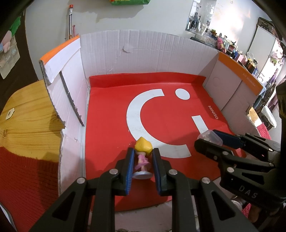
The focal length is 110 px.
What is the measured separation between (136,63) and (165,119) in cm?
11.2

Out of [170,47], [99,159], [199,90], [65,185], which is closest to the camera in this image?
[65,185]

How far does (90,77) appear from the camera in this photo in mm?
168

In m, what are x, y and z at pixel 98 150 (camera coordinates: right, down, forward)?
(-0.056, 0.034, 0.126)

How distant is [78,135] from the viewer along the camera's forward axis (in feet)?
0.39

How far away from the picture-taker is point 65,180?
6.6 cm

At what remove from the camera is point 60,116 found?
3.20 inches

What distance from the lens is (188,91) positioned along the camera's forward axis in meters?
0.22

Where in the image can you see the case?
[210,138]

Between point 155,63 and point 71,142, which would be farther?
point 155,63

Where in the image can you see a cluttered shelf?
(232, 48)

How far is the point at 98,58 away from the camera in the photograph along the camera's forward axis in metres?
0.15

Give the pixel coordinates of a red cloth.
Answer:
[26, 178]

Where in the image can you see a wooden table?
[26,121]

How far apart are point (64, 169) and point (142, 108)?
0.14 m

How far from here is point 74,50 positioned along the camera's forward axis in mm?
96

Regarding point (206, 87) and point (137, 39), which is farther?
point (206, 87)

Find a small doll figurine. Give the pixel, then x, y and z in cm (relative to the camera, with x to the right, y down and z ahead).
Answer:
(142, 157), at (-0.1, 3.5, 11.1)

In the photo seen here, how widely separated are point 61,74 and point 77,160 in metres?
0.09

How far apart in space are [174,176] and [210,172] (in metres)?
0.09

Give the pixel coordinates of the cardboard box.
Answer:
(143, 52)

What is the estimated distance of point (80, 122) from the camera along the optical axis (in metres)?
0.14

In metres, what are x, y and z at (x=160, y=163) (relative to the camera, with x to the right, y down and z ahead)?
(0.016, 0.036, 0.093)
